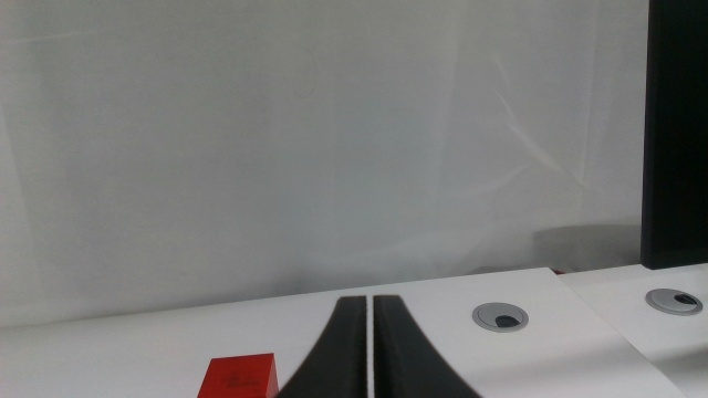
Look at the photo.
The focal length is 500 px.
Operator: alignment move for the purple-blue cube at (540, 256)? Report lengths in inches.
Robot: purple-blue cube not visible
Operator: How far are the tips of the gripper jaws from the red cube? Report lengths in inches.
Robot: ~11.7 inches
